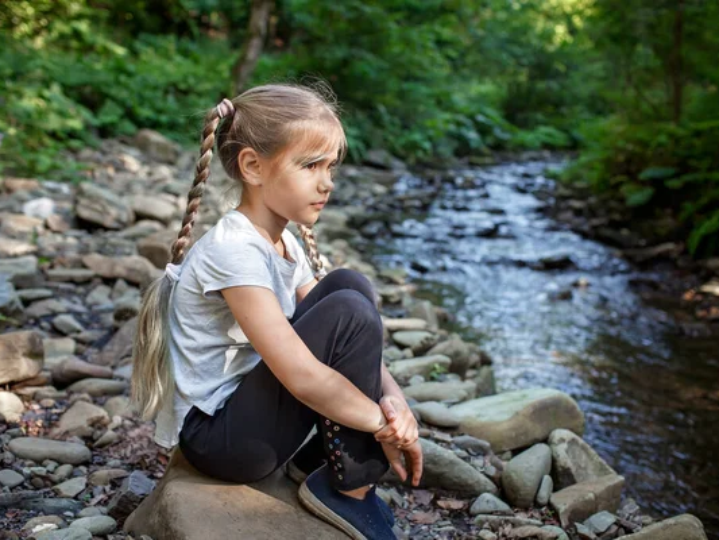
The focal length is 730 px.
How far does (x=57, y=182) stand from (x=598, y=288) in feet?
16.0

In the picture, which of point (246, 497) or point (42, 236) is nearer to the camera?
point (246, 497)

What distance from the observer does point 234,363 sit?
2.06 metres

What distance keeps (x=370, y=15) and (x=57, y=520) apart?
1012 cm

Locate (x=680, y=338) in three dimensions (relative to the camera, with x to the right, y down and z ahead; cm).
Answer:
(232, 49, 531)

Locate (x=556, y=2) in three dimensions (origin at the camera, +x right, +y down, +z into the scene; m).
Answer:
(5.95, -8.08, 22.20)

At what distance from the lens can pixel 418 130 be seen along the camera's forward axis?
1318 centimetres

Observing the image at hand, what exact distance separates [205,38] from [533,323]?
412 inches

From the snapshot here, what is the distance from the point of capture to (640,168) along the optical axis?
29.7 ft

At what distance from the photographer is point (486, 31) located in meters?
18.9

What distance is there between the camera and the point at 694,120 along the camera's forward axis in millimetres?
8580

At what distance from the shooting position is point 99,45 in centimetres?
1039

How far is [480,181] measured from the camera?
1145 cm

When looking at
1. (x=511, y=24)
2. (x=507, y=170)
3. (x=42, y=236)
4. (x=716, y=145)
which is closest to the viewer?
(x=42, y=236)

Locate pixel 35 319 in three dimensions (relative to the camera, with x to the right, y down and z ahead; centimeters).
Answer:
(-171, 26, 387)

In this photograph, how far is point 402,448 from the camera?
204 centimetres

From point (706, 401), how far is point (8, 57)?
762cm

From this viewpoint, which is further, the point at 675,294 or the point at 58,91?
the point at 58,91

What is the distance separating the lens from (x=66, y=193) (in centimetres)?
621

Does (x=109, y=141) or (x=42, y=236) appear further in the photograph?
(x=109, y=141)

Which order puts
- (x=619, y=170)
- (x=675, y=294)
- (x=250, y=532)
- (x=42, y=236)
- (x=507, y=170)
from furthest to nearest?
(x=507, y=170) → (x=619, y=170) → (x=675, y=294) → (x=42, y=236) → (x=250, y=532)

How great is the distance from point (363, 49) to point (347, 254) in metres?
5.79

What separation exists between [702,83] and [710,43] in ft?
4.13
